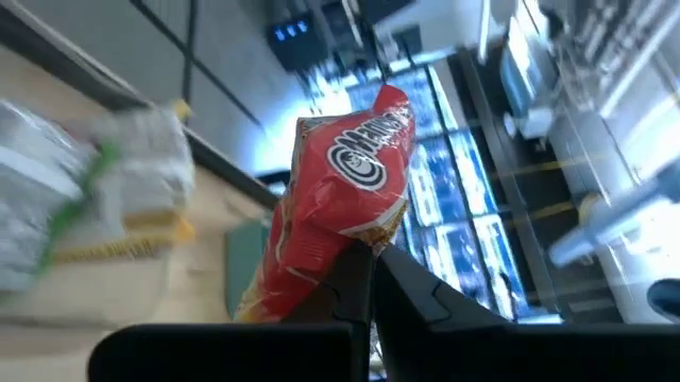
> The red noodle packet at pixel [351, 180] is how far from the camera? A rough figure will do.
0.1 metres
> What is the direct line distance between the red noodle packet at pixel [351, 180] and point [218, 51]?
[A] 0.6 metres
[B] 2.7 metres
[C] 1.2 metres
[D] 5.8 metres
B
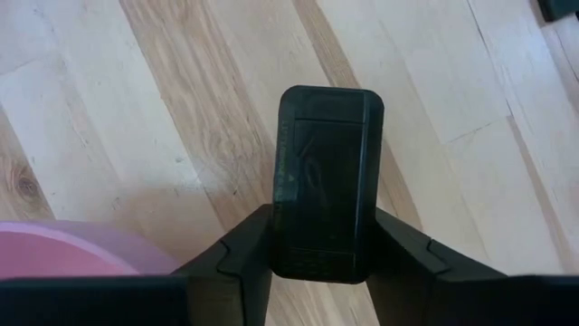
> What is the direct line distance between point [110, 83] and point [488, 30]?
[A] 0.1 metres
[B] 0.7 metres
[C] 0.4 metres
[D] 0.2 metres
D
